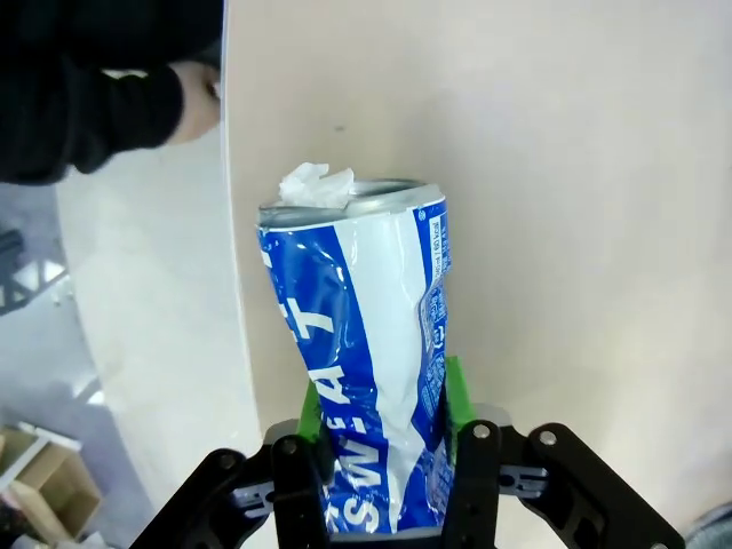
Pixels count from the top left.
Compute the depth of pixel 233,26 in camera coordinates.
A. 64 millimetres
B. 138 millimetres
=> B
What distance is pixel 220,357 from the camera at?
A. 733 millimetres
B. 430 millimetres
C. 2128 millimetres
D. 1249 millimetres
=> D
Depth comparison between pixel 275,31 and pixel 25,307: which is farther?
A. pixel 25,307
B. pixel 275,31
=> A
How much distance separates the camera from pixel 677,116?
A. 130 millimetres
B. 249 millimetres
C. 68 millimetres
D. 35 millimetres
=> A
